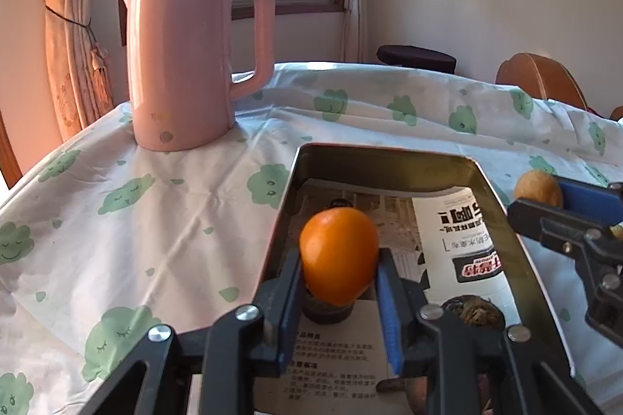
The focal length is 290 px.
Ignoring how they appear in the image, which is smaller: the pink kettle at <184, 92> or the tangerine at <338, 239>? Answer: The tangerine
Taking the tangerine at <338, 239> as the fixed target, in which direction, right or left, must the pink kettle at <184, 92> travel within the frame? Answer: Right
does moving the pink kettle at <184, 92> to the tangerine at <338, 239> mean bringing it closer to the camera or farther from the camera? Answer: Closer
